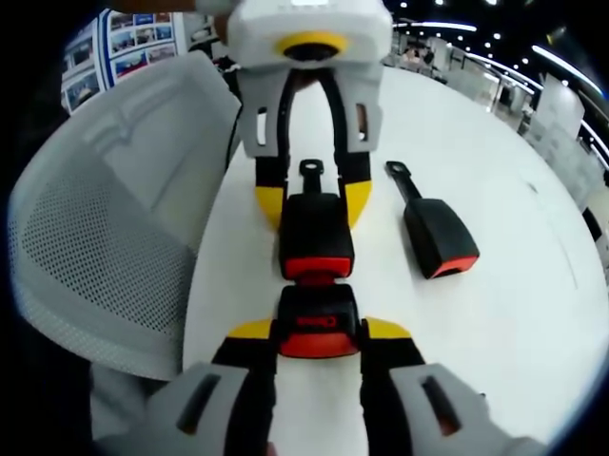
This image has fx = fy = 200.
> Which is the far one, the spot at <392, 313> or the spot at <225, 111>?
[1] the spot at <392, 313>
[2] the spot at <225, 111>
[2]
> Tell me the distance from the viewpoint to the spot at <333, 281>.
[1] 4.7 centimetres
[2] 7.8 centimetres
[3] 2.8 centimetres
[4] 12.9 centimetres
[4]
> In this picture, how far from the camera is the spot at <297, 159>?
[1] 45.0 centimetres
[2] 24.1 centimetres
[3] 12.9 centimetres
[4] 84.1 centimetres
[2]
> Find the distance between the spot at <383, 239> and the camera.
[1] 28.3 centimetres
[2] 16.6 centimetres
[2]
> Which one is less deep in the scene, the spot at <325, 141> or the spot at <163, 285>?
[1] the spot at <163, 285>
[2] the spot at <325, 141>
[1]
> So how far is the spot at <392, 313> from the spot at <297, 159>?
[1] 38.2 centimetres
[2] 72.2 centimetres
[3] 20.2 centimetres
[3]
